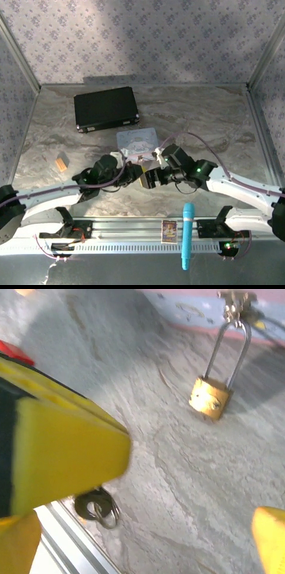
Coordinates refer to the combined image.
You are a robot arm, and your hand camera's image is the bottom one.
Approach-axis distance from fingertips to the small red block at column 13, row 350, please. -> 11 inches forward.
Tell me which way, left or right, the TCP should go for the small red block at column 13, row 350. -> Left, judging by the image.
